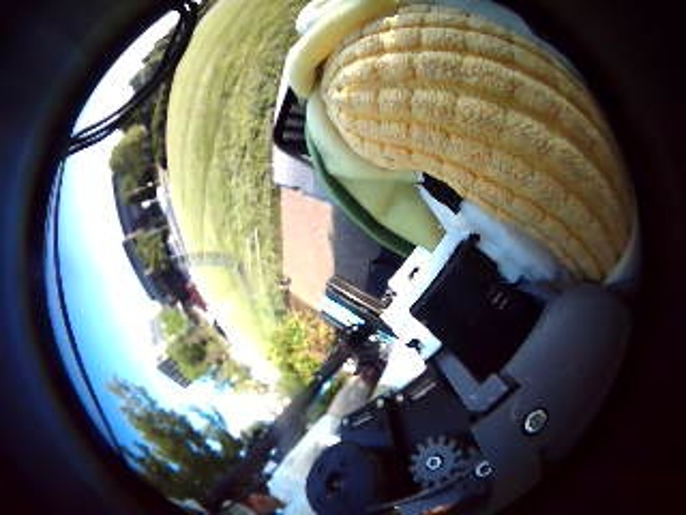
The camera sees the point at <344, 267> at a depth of 140.3cm.
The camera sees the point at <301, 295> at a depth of 201.2cm.
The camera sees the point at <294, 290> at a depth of 205.8cm.
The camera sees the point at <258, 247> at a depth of 207.2cm.
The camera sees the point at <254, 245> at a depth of 213.3cm.
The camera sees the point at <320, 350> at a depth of 177.5cm.
